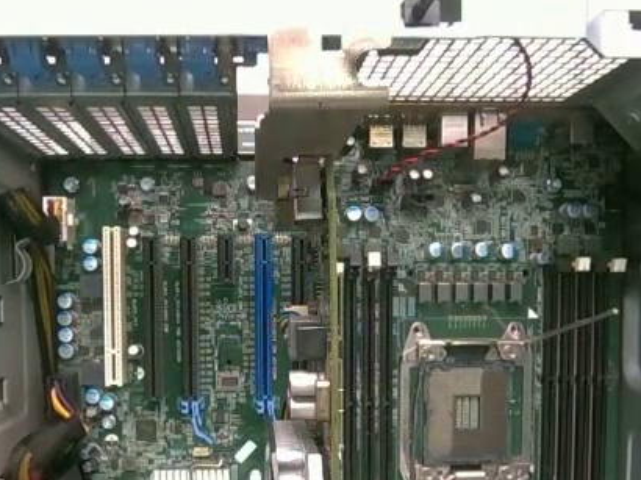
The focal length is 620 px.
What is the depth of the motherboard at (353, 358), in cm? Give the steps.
Real span ≈ 31.6 cm
Endpoints: (61, 361), (618, 356)
Apparent span = √((618 - 61)² + (361 - 356)²) = 557 px
Depth = focal length × real span / apparent span = 620 × 31.6 / 557 = 35.2 cm
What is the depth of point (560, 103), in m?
0.31
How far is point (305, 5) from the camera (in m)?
0.19
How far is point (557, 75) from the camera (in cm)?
26.9
